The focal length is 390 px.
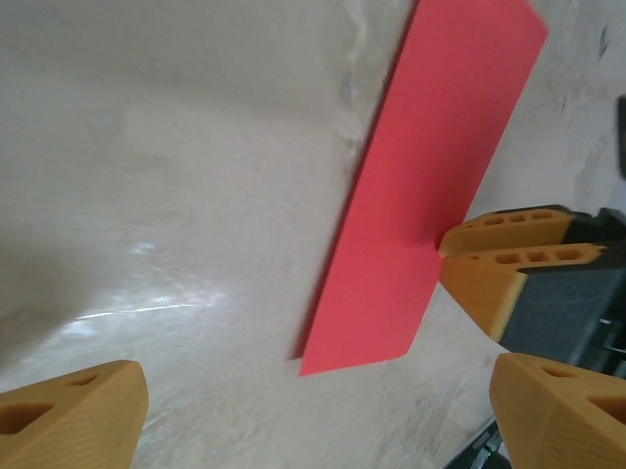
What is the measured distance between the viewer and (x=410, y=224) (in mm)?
203

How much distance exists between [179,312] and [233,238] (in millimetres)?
29

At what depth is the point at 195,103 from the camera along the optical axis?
0.105m

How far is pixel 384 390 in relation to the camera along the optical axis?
25.2cm

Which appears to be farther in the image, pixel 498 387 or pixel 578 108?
pixel 578 108

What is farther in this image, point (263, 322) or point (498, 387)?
point (263, 322)

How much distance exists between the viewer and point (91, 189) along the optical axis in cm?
9.5

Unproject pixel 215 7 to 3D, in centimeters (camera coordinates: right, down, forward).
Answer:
(-2.6, -5.9, 10.1)

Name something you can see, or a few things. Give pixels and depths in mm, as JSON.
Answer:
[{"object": "red sheet", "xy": [435, 173], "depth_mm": 204}]

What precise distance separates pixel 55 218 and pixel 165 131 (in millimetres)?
34

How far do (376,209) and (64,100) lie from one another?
12.6 centimetres

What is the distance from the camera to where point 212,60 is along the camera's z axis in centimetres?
10.5

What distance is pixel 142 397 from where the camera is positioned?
9.4 centimetres

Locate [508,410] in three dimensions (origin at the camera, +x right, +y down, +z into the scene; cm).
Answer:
(4.4, 4.0, 8.7)

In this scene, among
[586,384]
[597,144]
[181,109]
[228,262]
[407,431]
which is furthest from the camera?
[597,144]

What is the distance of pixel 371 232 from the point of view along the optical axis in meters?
0.181

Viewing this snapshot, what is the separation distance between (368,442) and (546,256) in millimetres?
172

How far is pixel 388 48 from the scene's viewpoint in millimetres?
150
